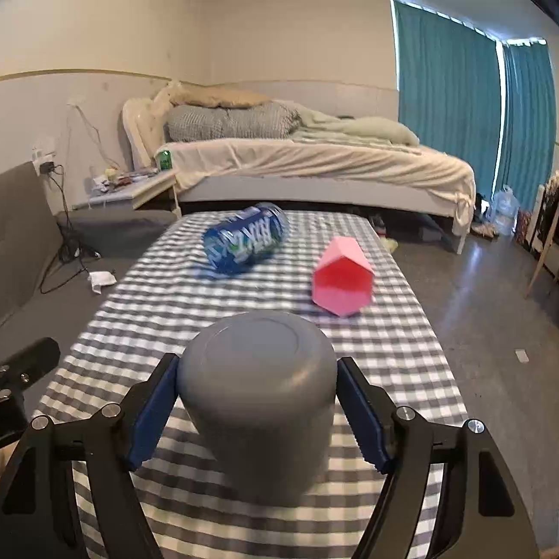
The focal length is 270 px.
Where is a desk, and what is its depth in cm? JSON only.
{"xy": [401, 369], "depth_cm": 20.8}
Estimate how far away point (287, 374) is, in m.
0.091
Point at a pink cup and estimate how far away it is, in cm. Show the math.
Pixel: (340, 280)
Endpoints: (312, 274), (373, 278)
Span in the image = sqrt((373 - 312)**2 + (278 - 274)**2) = 61 px
Real span ~ 6.1 cm
Depth = focal length * real span / span in the image = 270 * 6.1 / 61 = 27.0 cm
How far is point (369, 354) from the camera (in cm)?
22.7
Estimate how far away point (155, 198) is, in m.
1.280
